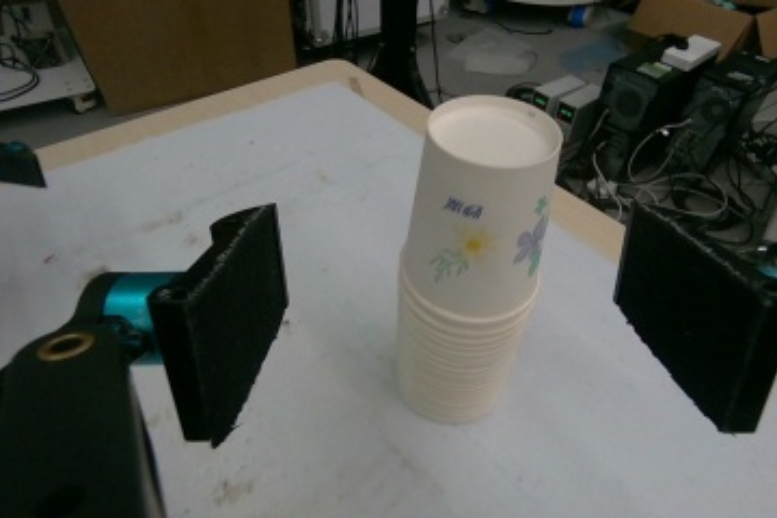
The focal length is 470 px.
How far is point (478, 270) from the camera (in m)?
0.199
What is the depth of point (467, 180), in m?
0.175
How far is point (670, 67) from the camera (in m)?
1.337
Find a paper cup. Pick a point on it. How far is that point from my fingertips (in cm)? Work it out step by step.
Where the fingertips would meet: at (451, 285), depth ≈ 11.2 cm
Paper cup: at (493, 143), depth ≈ 18.3 cm
Ahead = object depth - fingertip depth = 18.3 - 11.2 = 7.1 cm
Right of the fingertips ≈ 2.2 cm
Down from the fingertips ≈ -5.1 cm
Distance = sqrt(ahead^2 + right^2 + down^2) = sqrt(7.1^2 + 2.2^2 + (-5.1)^2) = 9.0 cm
